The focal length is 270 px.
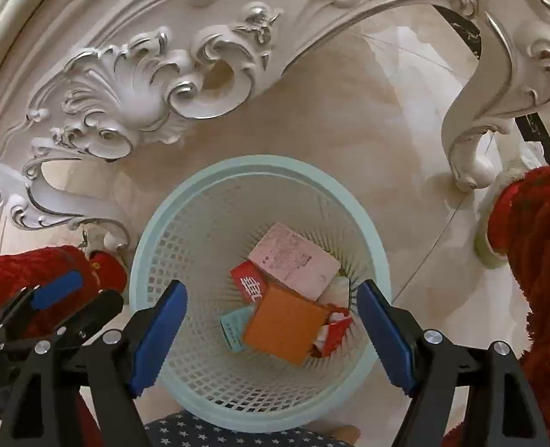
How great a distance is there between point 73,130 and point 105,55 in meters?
0.11

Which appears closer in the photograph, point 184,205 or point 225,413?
point 225,413

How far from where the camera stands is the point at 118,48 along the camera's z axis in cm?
12.6

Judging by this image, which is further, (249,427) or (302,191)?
(302,191)

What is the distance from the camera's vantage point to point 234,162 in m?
0.25

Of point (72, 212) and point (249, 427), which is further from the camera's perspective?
point (72, 212)

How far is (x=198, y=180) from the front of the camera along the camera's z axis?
261 millimetres

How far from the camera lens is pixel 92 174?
759 millimetres

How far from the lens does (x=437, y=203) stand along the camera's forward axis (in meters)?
0.39

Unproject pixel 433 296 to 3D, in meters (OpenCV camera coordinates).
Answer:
(0.256, 0.119, 0.360)

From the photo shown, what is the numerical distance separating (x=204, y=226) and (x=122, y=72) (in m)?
0.20

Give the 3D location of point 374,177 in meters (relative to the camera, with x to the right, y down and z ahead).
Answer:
(0.177, -0.081, 0.444)

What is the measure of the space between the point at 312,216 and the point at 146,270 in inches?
7.54

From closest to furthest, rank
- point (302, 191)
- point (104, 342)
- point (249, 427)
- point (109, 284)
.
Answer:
1. point (104, 342)
2. point (249, 427)
3. point (302, 191)
4. point (109, 284)

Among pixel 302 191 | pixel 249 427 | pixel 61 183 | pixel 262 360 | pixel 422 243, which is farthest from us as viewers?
pixel 61 183

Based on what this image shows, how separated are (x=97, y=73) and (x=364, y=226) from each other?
232 mm

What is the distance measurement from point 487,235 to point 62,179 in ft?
4.50

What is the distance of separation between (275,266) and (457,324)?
1.046 ft

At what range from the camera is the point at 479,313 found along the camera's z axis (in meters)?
0.32

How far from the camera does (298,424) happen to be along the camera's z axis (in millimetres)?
162

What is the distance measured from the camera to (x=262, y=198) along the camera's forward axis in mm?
288

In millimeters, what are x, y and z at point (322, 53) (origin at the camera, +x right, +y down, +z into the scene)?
(123, -431, 565)

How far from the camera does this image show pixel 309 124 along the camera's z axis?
51.8cm
